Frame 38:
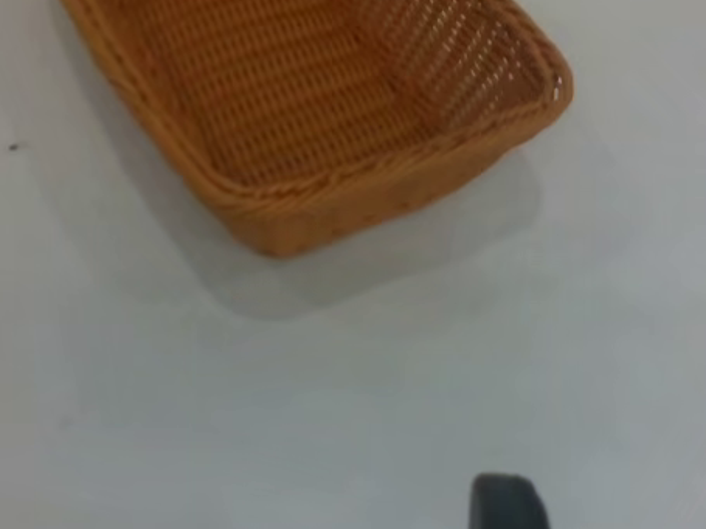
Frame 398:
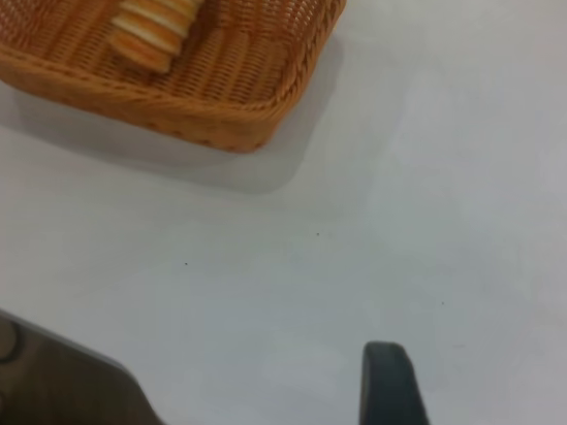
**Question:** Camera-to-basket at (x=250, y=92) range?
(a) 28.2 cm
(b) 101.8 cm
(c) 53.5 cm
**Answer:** (c) 53.5 cm

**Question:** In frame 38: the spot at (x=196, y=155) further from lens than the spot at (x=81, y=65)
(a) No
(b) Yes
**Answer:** (a) No

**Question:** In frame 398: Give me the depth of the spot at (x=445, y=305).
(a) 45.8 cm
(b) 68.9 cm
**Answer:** (a) 45.8 cm

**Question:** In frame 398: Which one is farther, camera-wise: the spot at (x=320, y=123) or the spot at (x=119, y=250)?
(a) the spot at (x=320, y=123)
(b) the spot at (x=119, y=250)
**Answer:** (a) the spot at (x=320, y=123)

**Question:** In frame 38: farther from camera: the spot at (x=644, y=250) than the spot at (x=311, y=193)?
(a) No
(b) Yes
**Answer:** (b) Yes

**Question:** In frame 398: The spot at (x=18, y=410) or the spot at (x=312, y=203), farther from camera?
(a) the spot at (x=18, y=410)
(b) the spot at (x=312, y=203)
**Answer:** (a) the spot at (x=18, y=410)

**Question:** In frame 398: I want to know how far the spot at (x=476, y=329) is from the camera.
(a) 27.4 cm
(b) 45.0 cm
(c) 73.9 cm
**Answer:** (b) 45.0 cm

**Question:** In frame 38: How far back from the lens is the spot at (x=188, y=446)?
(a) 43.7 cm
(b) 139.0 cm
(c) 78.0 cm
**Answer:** (a) 43.7 cm

